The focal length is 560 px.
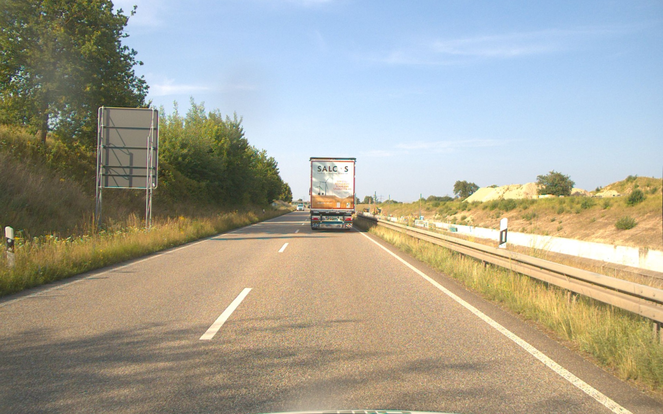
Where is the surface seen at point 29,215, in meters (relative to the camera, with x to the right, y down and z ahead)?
(-10.10, 0.37, 18.32)

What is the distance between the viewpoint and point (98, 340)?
6333 mm

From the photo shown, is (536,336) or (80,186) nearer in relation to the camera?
(536,336)

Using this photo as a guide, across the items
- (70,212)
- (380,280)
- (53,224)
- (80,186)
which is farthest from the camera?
(80,186)

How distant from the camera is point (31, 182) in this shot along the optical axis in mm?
19000

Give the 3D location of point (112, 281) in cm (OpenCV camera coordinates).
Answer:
(-452, 150, 1121)

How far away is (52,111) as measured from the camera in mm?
30603

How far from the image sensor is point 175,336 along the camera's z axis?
650cm

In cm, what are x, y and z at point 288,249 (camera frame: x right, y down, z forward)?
(-166, 149, 1906)

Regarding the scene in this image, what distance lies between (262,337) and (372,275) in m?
6.22

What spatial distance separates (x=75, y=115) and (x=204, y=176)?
73.7 feet

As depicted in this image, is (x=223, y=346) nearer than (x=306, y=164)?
Yes

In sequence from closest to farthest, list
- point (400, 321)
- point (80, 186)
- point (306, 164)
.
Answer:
1. point (400, 321)
2. point (80, 186)
3. point (306, 164)

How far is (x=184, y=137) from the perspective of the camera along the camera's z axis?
153 feet

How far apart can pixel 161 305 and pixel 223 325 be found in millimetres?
1916

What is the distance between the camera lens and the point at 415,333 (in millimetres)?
6823

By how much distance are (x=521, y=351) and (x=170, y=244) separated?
16145 mm

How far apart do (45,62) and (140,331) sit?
80.7 feet

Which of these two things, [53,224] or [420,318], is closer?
[420,318]

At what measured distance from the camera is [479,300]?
9.23m

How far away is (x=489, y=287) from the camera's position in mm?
9651

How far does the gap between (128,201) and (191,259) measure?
14936mm

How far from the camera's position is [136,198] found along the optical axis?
3220 centimetres
